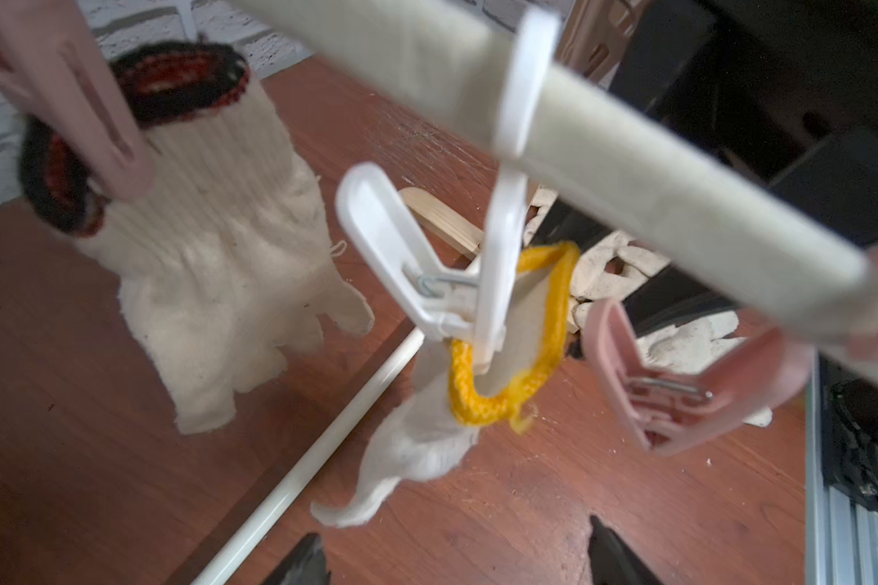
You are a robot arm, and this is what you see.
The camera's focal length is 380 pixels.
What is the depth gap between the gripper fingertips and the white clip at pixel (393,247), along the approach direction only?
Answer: 20 mm.
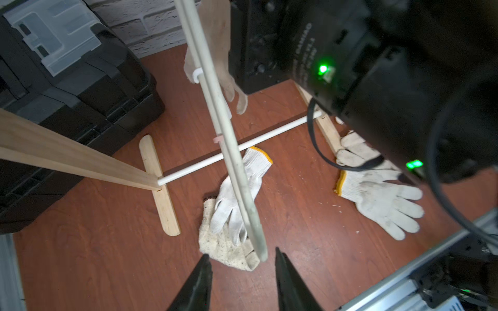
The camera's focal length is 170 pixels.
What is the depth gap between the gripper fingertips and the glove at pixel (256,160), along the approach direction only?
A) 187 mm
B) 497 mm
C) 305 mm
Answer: C
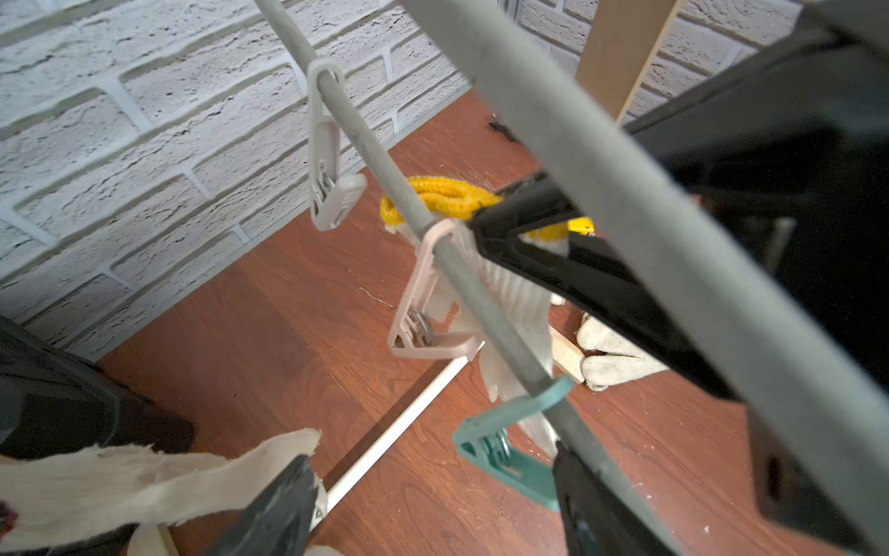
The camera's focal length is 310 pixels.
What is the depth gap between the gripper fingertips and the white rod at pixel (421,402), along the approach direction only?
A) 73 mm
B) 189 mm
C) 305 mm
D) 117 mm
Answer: B
